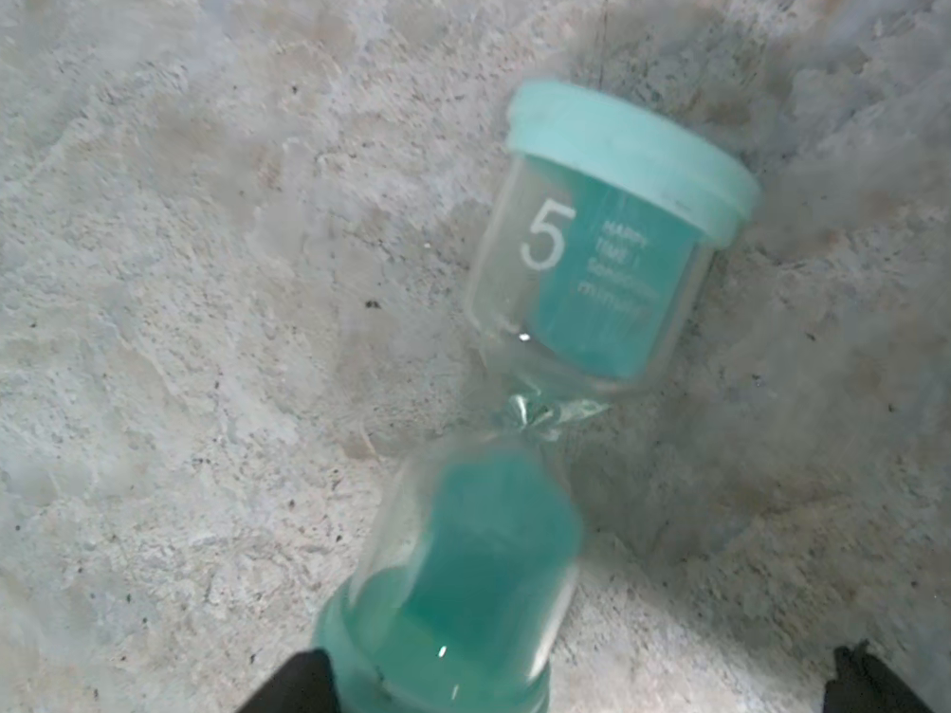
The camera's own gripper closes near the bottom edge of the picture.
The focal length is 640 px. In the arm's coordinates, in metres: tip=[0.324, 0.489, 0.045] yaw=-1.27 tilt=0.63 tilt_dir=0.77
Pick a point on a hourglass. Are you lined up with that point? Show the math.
Hourglass: pixel (535, 417)
Where the gripper would land if lowered straight down: (622, 619)
Offset right in the picture ≈ -0.018 m
Offset up in the picture ≈ 0.037 m
Picture right, in the arm's axes = (cos(yaw), sin(yaw)) = (cos(-1.27), sin(-1.27)) = (0.296, -0.955)
Picture up, in the arm's axes = (-sin(yaw), cos(yaw)) = (0.955, 0.296)
Move = offset right * picture right + offset up * picture up = -0.018 * (0.296, -0.955) + 0.037 * (0.955, 0.296) = (0.030, 0.028) m
Target = tip + move = (0.324, 0.489) + (0.030, 0.028) = (0.354, 0.517) m
Distance to move = sqrt(0.030^2 + 0.028^2) = 0.041 m
Lined up (within 0.02 m)? 0.041 >= 0.02, so no
